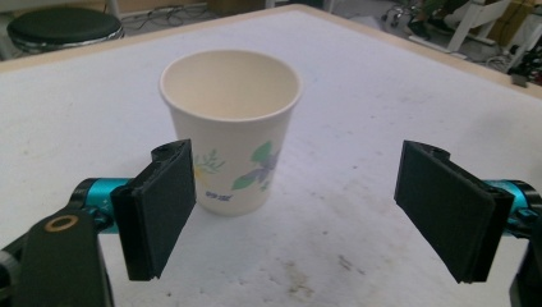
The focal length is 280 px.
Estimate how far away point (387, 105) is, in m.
0.299
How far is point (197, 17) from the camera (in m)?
2.310
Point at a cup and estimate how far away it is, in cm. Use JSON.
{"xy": [230, 90], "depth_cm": 17.3}
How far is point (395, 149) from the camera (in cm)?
24.4
